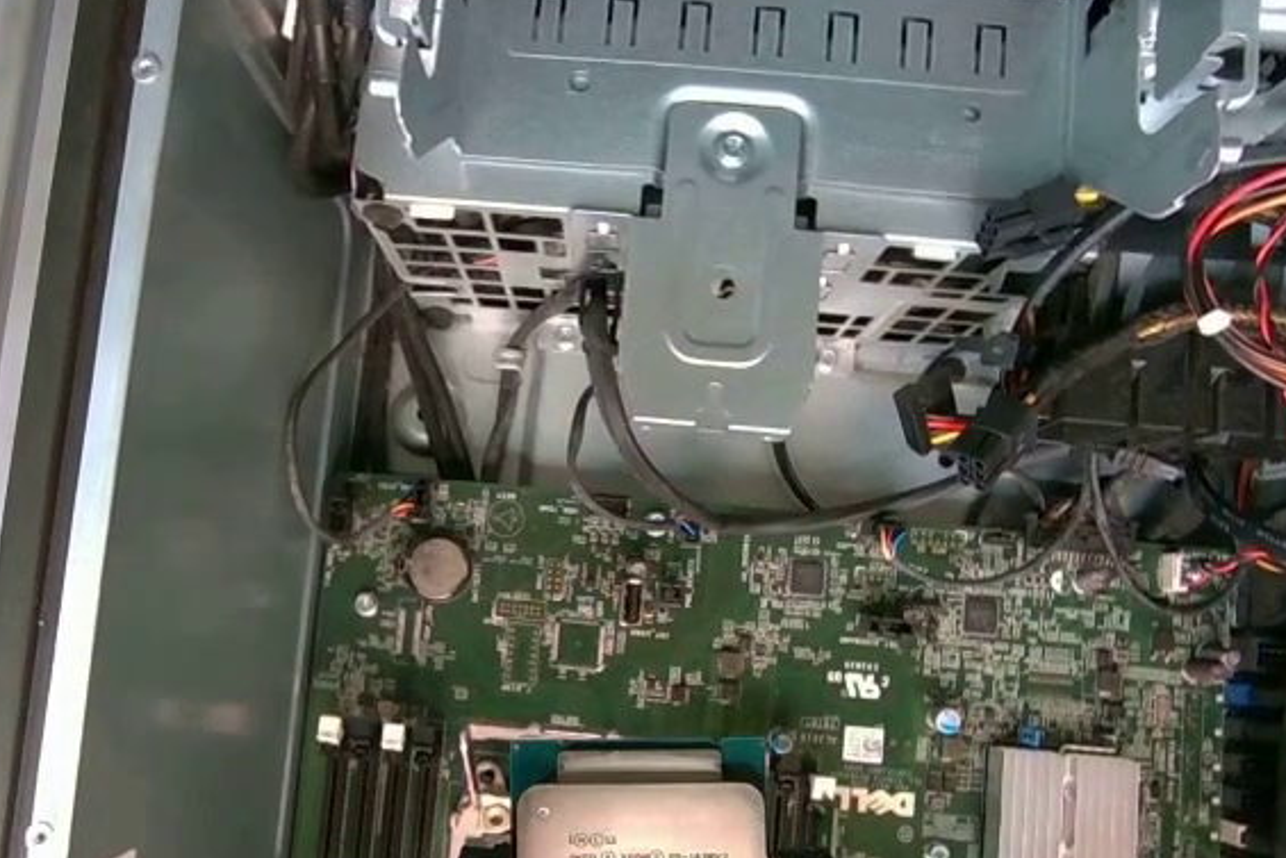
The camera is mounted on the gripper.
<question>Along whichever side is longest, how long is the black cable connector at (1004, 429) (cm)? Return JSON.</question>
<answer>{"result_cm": 2.3}</answer>
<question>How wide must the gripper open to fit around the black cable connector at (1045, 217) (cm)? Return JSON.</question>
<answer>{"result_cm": 1.4}</answer>
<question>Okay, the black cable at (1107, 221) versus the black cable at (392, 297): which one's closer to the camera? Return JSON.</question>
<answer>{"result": "black cable at (1107, 221)"}</answer>
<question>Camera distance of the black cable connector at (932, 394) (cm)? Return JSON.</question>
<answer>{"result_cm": 26.4}</answer>
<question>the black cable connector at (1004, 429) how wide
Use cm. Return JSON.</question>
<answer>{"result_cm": 1.5}</answer>
